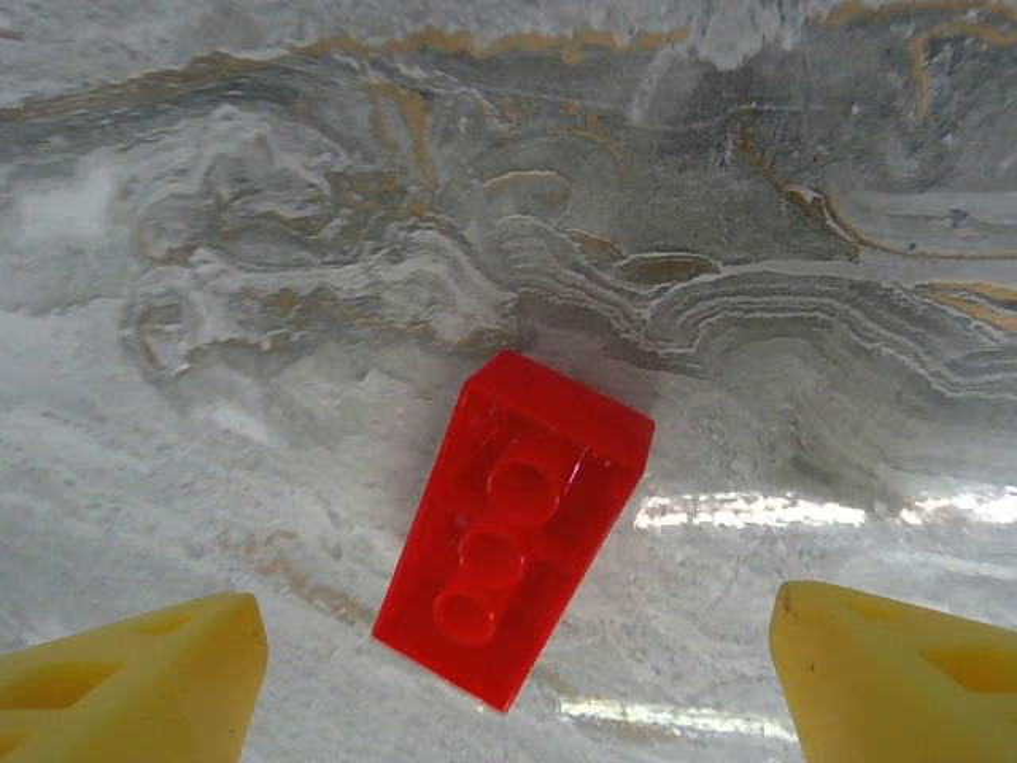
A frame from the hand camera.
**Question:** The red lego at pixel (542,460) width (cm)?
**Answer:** 3.1

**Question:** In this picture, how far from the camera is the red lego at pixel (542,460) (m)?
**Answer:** 0.102

